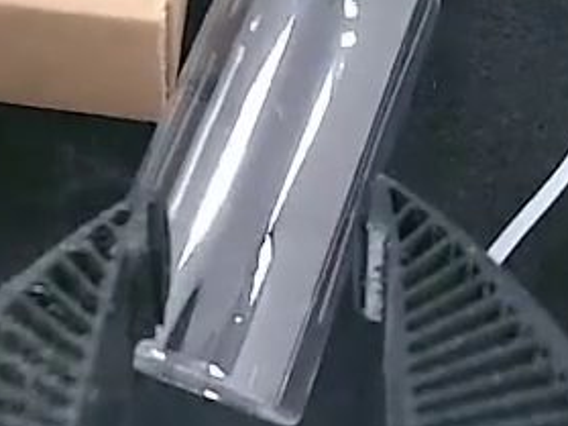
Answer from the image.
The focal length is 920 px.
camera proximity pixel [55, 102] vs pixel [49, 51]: pixel [49, 51]
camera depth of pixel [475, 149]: 0.19 m
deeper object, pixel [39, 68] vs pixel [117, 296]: pixel [39, 68]
